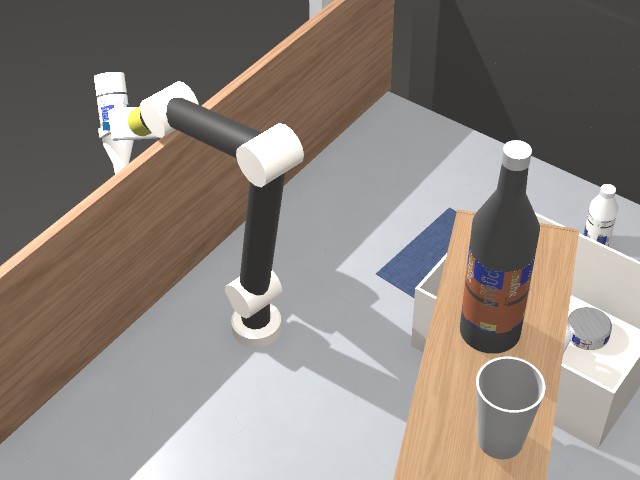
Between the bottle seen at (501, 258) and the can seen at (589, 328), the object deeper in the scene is the can.
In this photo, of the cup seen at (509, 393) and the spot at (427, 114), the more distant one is the spot at (427, 114).
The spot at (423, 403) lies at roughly 134 cm from the camera.
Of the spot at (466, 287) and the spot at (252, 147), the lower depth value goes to the spot at (466, 287).
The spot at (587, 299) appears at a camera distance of 226 cm.
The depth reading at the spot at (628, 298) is 219 cm.
